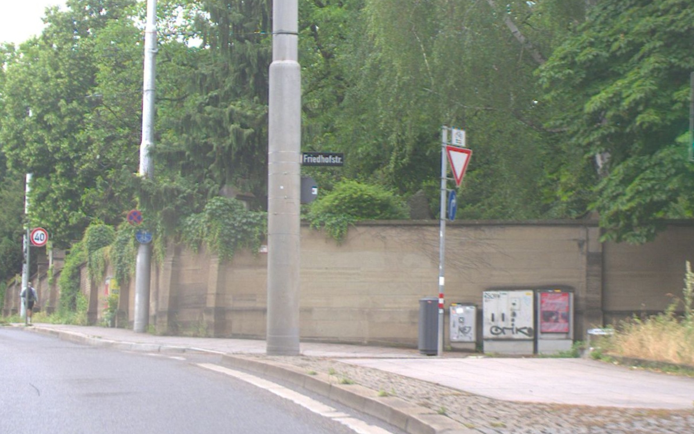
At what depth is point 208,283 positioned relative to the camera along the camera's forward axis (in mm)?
47254

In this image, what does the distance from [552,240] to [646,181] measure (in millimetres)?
5668

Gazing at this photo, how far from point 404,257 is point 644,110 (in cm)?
721

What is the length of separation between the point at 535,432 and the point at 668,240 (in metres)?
31.1

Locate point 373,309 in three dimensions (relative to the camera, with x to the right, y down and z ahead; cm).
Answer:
(61, 211, 4549)

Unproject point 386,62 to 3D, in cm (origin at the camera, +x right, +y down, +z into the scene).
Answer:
(93, -359, 4672)

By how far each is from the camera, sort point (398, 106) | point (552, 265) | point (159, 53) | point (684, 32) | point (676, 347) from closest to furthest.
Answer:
point (676, 347), point (684, 32), point (552, 265), point (398, 106), point (159, 53)

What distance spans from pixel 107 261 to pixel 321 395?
4661cm

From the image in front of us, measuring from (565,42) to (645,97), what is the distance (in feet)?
23.4

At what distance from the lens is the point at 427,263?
45303 mm

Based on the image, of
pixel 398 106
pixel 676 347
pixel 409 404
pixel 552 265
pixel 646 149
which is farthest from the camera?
pixel 398 106

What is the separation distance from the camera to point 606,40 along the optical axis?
40682 millimetres

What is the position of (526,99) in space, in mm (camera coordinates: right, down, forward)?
(3985, -2596, 44404)

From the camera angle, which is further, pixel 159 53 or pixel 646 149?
pixel 159 53

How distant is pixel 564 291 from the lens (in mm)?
44249

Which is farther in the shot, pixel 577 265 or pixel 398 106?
pixel 398 106

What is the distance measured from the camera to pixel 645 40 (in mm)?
40271

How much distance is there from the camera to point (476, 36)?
43522 millimetres

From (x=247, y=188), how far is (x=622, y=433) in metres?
33.1

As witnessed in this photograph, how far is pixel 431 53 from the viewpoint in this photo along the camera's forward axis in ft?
146

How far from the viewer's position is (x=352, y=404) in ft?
58.8

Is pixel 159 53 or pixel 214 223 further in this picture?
pixel 159 53

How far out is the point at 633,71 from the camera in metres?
40.5
